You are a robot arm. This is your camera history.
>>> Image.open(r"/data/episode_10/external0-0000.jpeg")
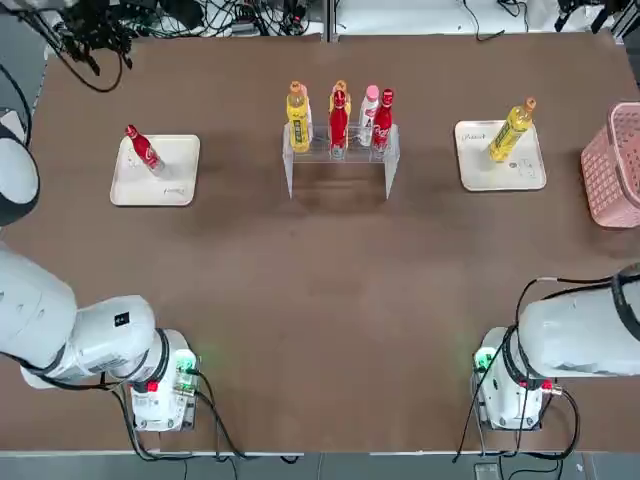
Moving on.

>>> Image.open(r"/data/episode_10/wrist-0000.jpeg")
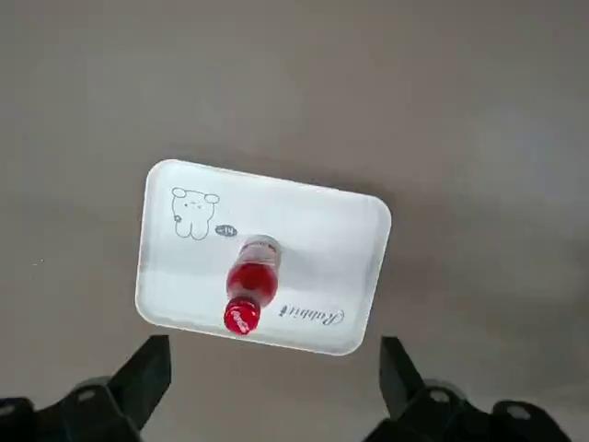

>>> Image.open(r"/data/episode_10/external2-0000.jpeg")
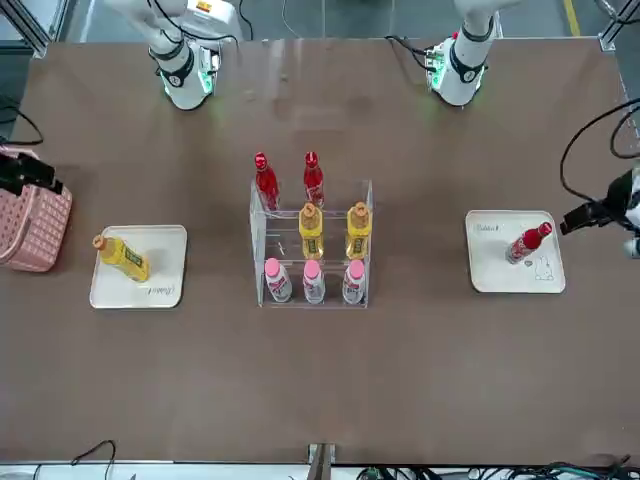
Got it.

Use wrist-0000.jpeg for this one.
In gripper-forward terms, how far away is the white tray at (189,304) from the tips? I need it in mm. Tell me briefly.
The white tray at (189,304): 313 mm.
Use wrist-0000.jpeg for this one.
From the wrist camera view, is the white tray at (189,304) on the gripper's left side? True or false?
True.
